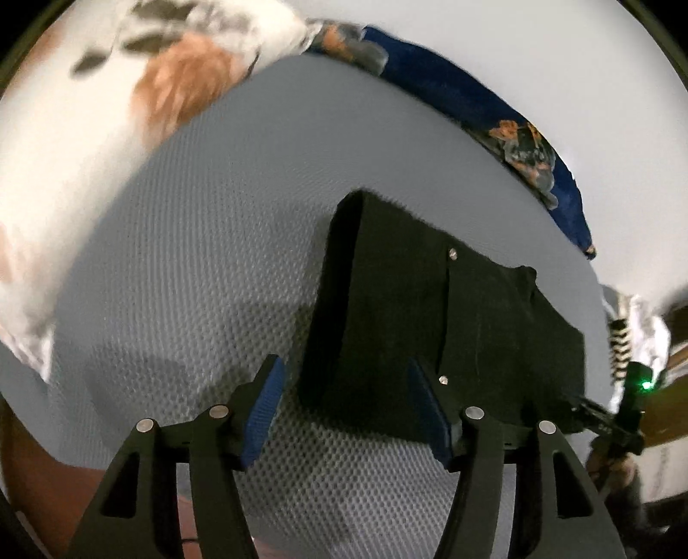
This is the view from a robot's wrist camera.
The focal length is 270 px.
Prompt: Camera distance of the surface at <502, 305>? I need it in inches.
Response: 10.0 in.

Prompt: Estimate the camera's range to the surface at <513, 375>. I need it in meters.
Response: 0.235 m.

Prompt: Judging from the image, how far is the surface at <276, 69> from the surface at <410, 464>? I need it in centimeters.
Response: 51.5 cm.

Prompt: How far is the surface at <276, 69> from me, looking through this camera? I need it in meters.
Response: 0.288 m.

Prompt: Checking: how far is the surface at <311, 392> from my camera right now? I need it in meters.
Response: 0.174 m.

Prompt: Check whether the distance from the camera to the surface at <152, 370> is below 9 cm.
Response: No.

